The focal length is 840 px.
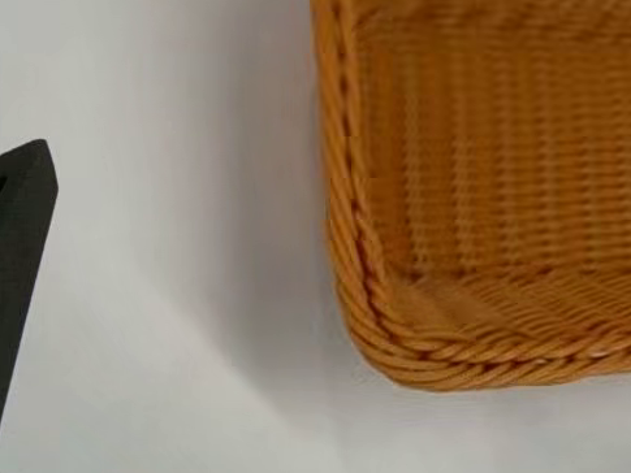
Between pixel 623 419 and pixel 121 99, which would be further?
pixel 623 419

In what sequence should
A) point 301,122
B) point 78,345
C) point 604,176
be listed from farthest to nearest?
point 604,176 → point 301,122 → point 78,345

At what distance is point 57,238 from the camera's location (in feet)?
1.043

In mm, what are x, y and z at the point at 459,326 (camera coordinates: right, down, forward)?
(51, 31, 295)

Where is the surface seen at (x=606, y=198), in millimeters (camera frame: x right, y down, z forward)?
(141, -19, 405)

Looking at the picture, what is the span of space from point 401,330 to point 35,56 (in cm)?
17.9

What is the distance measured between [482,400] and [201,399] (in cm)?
12.4

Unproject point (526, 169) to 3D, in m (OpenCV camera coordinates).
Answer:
(0.098, -0.031, 0.390)

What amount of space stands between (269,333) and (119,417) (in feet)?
0.218

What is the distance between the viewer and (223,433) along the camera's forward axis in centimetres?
32.8

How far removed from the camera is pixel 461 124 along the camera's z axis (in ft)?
1.251

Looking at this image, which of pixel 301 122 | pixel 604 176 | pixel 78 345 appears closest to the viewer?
pixel 78 345

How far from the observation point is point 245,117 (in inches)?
13.79

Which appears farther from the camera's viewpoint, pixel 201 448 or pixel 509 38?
pixel 509 38

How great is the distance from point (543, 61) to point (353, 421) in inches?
7.66

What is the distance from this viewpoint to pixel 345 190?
0.883 ft

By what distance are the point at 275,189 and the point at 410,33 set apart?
0.099 meters

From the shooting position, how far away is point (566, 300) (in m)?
0.342

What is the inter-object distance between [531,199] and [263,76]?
0.448ft

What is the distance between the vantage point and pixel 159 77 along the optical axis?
13.40 inches

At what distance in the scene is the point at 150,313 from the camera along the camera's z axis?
12.81 inches

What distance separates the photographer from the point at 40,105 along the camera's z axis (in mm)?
322

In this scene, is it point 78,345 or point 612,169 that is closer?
point 78,345
